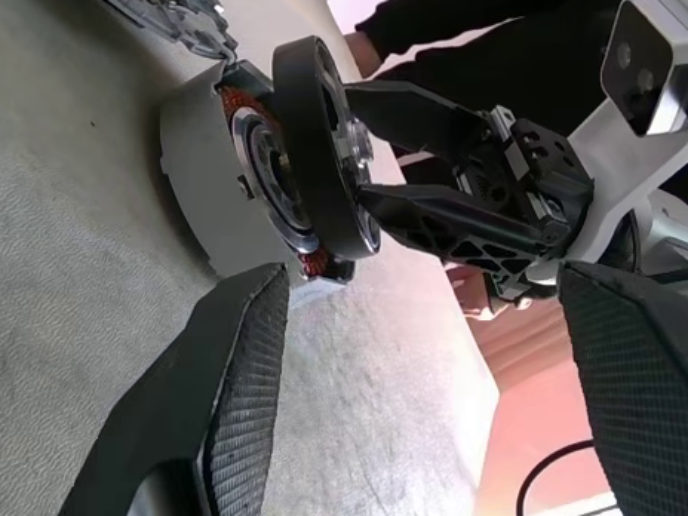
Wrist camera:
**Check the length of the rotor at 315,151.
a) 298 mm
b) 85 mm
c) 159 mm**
b) 85 mm

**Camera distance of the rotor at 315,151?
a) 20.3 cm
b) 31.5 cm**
a) 20.3 cm

